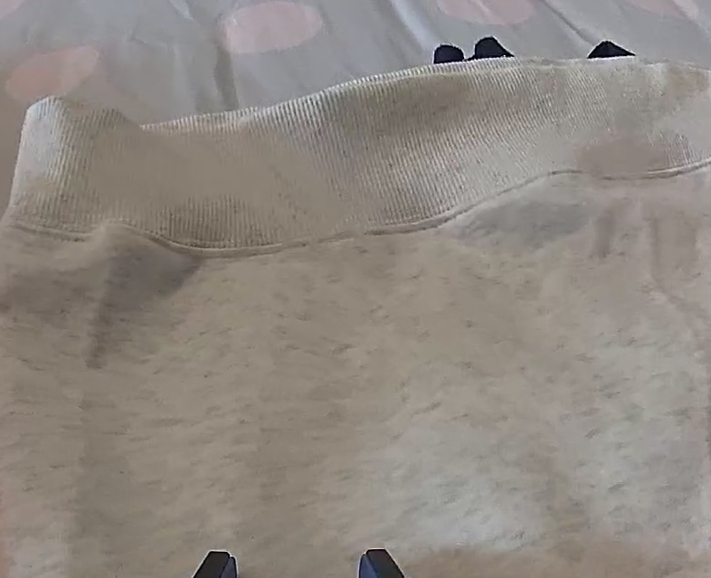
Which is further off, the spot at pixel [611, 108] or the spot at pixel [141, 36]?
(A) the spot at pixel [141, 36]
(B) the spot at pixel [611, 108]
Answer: (A)
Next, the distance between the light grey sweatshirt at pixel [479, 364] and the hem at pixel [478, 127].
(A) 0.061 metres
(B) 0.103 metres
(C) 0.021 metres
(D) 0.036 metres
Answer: (B)
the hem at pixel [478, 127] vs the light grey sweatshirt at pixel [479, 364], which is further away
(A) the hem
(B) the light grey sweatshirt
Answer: (A)
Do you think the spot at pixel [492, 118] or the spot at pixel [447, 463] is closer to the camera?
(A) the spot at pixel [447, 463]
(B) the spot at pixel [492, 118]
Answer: (A)
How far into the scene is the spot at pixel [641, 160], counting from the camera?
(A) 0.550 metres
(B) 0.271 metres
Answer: (B)
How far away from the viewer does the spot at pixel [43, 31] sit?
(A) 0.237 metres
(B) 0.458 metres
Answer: (B)
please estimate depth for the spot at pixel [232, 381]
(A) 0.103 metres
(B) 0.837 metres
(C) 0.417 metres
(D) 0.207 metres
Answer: (D)
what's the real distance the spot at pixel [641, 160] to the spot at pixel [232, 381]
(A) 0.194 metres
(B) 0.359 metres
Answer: (A)
